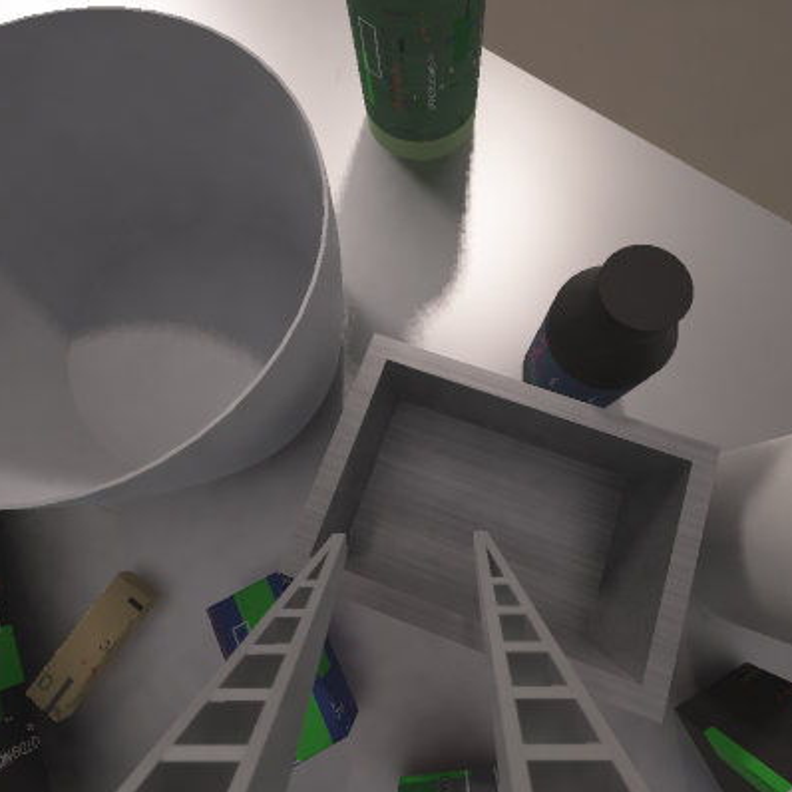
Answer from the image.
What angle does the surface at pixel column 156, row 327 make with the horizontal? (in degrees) 0 deg
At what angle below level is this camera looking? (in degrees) 76 deg
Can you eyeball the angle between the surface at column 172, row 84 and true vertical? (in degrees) 6 deg
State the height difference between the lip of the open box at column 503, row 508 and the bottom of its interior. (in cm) 6.5 centimetres
